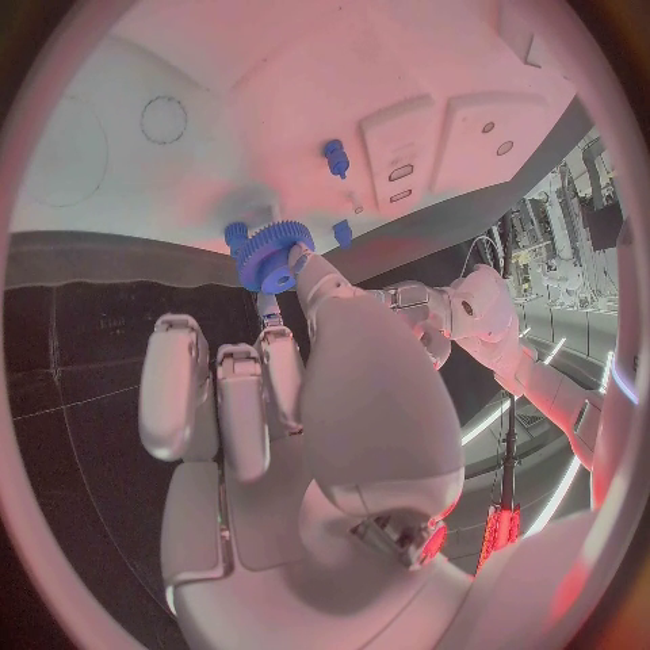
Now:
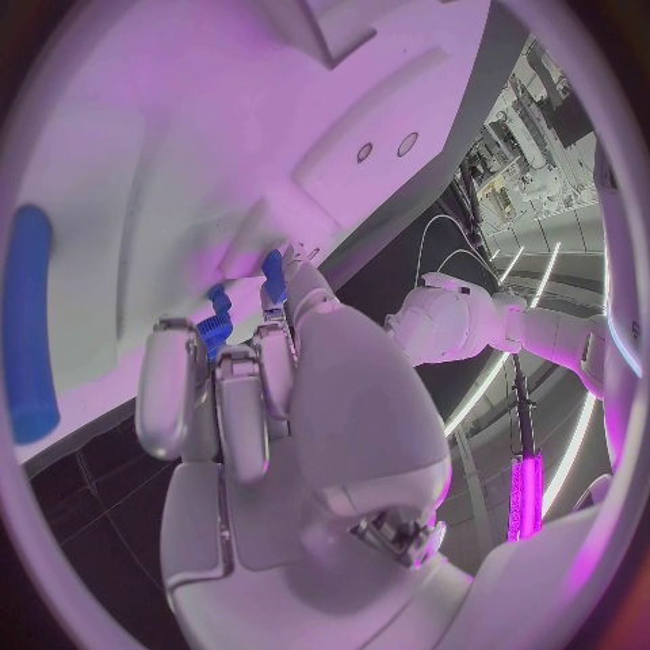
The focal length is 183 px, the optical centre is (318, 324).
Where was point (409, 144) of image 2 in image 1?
[506, 149]
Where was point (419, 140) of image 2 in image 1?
[510, 151]
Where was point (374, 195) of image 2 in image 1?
[462, 178]
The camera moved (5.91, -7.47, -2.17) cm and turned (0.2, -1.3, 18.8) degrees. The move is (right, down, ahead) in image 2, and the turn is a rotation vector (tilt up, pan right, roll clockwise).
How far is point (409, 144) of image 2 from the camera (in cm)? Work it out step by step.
Match in image 1: (506, 149)
Lens distortion: too large to triangulate
Estimated depth ≈ 10.5 cm
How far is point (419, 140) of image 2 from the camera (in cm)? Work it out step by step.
Match in image 1: (510, 151)
Lens distortion: too large to triangulate
Estimated depth ≈ 10.8 cm
